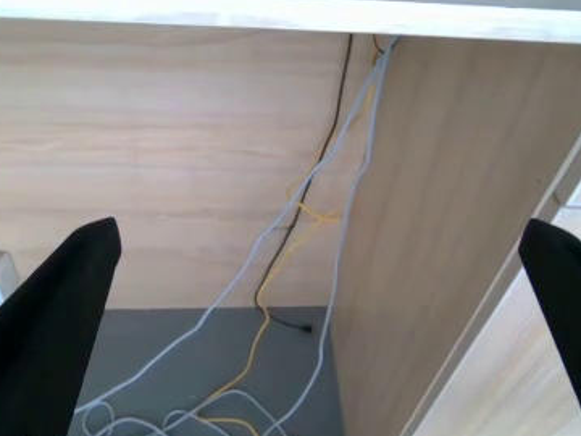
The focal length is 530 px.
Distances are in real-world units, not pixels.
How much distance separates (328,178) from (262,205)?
13.9cm

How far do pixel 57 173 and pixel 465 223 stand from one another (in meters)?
0.712

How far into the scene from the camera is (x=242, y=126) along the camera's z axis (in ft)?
2.986

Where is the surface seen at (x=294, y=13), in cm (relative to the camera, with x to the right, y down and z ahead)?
(0.2, -9.4, 26.0)

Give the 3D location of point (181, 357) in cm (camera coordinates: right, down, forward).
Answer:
(-23.2, 30.2, 114.4)

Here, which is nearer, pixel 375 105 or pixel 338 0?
pixel 338 0

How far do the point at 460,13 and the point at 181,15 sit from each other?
0.434ft

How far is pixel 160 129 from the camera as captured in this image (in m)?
0.908

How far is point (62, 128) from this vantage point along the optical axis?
2.938 ft

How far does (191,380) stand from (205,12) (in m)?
0.974

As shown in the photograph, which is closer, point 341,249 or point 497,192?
point 497,192

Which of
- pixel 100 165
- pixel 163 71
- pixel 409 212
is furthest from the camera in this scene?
pixel 100 165

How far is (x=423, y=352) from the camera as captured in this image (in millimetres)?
664

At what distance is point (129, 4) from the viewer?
0.253m

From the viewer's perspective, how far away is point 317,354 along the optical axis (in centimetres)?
117.0

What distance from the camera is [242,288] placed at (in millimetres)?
1193

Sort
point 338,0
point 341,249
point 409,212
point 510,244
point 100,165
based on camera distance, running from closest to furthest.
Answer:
point 338,0 < point 510,244 < point 409,212 < point 100,165 < point 341,249

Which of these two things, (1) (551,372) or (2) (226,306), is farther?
(2) (226,306)

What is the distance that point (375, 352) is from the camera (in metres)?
0.867

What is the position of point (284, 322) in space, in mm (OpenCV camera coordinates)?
(-11, 240, 1218)

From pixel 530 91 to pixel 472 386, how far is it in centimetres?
32.4

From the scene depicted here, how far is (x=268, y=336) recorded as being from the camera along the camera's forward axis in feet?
3.898

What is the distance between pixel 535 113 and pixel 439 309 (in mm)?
261
